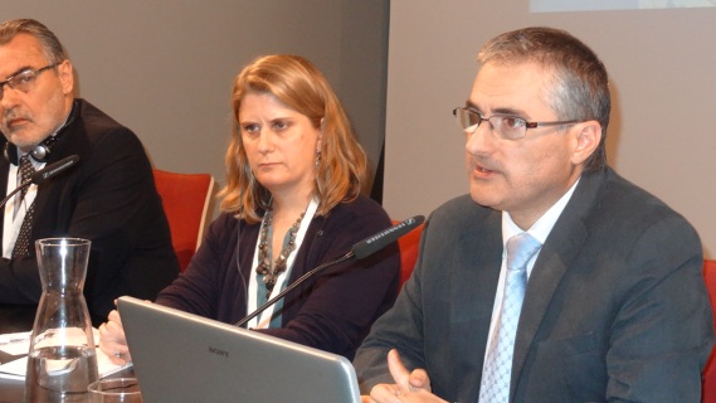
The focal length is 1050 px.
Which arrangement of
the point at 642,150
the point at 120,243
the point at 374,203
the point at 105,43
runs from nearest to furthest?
the point at 374,203 → the point at 120,243 → the point at 642,150 → the point at 105,43

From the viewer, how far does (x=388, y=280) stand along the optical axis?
2.30 metres

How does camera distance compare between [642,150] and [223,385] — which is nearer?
[223,385]

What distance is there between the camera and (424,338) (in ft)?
6.36

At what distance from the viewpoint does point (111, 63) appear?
16.1 ft

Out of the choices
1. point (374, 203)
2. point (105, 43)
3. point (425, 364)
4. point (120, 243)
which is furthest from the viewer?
point (105, 43)

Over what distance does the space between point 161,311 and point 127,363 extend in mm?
779

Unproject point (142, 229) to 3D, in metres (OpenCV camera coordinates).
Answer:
(-0.61, 0.08, 2.96)

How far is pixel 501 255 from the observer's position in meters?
1.84

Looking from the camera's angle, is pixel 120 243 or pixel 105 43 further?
pixel 105 43

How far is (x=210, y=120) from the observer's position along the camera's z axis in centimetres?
527

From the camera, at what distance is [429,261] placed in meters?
1.94

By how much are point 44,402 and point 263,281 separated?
928 millimetres

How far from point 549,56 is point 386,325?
1.93 ft

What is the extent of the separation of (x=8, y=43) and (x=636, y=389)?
2.14m

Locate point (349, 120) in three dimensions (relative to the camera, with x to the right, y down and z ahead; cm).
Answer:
(-2, -19, 253)

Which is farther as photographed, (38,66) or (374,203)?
(38,66)

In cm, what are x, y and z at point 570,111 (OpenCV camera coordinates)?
(35, -15, 176)

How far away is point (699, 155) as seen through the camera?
366 centimetres

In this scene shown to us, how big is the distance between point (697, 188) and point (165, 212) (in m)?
1.82

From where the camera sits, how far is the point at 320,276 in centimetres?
231

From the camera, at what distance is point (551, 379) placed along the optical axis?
167 centimetres

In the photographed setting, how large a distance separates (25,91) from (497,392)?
180cm
